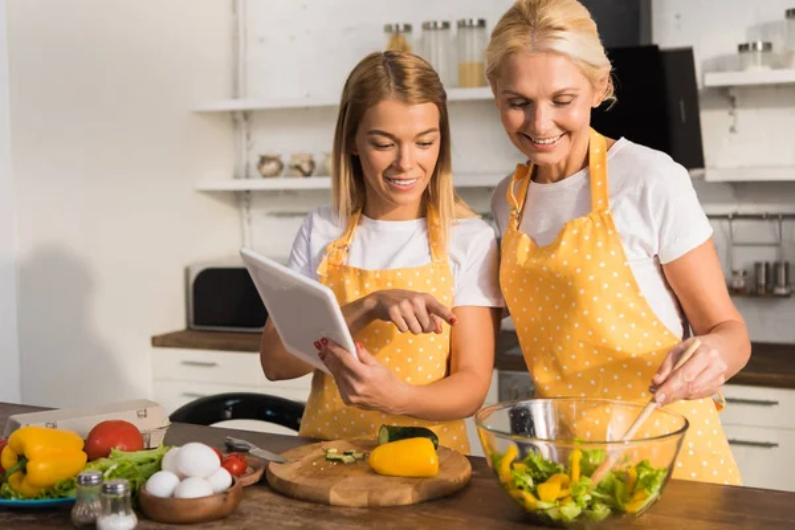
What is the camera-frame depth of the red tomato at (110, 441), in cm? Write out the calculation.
Edge pixels: (84, 448), (142, 435)
Actual size across the line of sight ~ 9.6 cm
Apparent size = sqrt((142 - 84)**2 + (448 - 435)**2) = 59 px
Focal length ~ 990 px
Distance from the camera = focal length * actual size / apparent size = 990 * 9.6 / 59 = 161.1 cm
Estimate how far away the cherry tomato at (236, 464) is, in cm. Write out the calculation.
Edge pixels: (222, 464), (248, 464)
Actual size across the line of sight ~ 4.0 cm
Apparent size = 248 - 222 = 26 px
Distance from the camera = focal length * actual size / apparent size = 990 * 4.0 / 26 = 152.3 cm
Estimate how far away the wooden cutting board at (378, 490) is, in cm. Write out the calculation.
Edge pixels: (264, 473), (472, 473)
Actual size across the line of sight ~ 31.1 cm
Apparent size = 472 - 264 = 208 px
Distance from the camera = focal length * actual size / apparent size = 990 * 31.1 / 208 = 148.0 cm
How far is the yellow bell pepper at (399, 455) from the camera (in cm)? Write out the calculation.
Edge pixels: (367, 458), (438, 458)
Actual size across the line of sight ~ 10.7 cm
Apparent size = 438 - 367 = 71 px
Distance from the camera = focal length * actual size / apparent size = 990 * 10.7 / 71 = 149.2 cm
